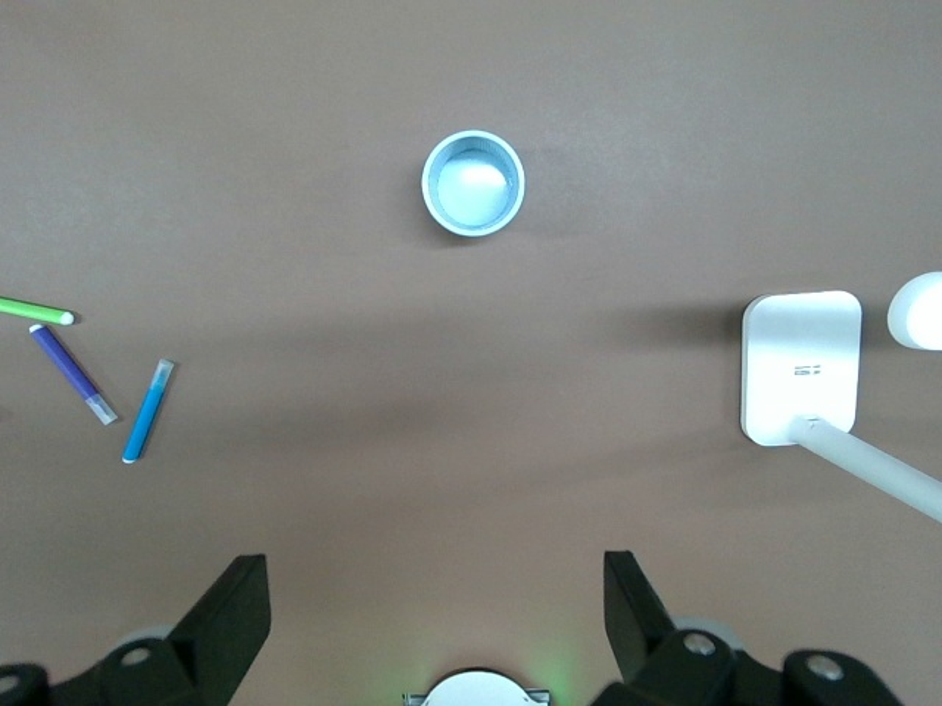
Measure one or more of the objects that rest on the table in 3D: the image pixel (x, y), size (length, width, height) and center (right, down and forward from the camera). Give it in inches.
1. light blue bowl: [473, 181]; [3.6, 3.5, 2.9]; [0.1, -6.4, 21.9] in

